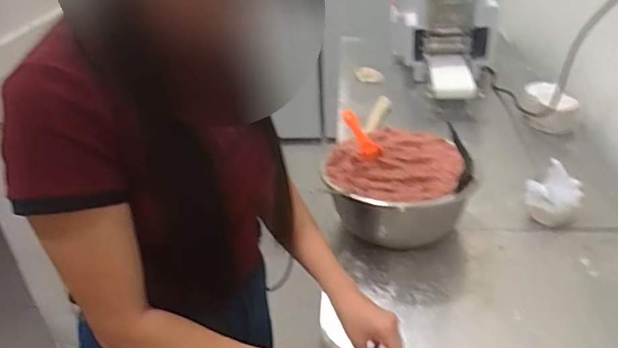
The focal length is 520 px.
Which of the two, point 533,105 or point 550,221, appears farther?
point 533,105

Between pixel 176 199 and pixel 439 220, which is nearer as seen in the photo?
pixel 176 199

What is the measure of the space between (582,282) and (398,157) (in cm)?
38.1

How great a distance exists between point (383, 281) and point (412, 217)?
5.46 inches

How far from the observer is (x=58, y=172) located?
0.517 meters

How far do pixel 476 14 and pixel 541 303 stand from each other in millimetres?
1035

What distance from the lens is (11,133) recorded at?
0.523 meters

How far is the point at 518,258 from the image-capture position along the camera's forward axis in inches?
36.99

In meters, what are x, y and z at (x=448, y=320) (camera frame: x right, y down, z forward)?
(0.223, 0.234, 0.835)

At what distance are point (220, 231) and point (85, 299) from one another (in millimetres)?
160

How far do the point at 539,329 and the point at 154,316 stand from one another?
57.6 centimetres

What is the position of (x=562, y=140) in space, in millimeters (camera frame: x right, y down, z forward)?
(640, -84, 1320)

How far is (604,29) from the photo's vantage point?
1182 mm

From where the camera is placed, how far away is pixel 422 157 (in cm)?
99.0

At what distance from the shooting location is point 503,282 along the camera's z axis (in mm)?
891

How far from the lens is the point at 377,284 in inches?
35.27

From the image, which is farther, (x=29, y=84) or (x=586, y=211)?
(x=586, y=211)

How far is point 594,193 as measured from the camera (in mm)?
1063

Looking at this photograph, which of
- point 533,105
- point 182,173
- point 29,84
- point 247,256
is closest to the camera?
point 29,84

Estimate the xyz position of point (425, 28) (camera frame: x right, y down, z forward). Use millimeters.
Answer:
(378, -472, 1698)

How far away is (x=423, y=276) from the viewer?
0.920 m

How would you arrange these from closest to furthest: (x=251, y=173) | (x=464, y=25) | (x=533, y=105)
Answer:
1. (x=251, y=173)
2. (x=533, y=105)
3. (x=464, y=25)

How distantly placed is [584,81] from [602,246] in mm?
525
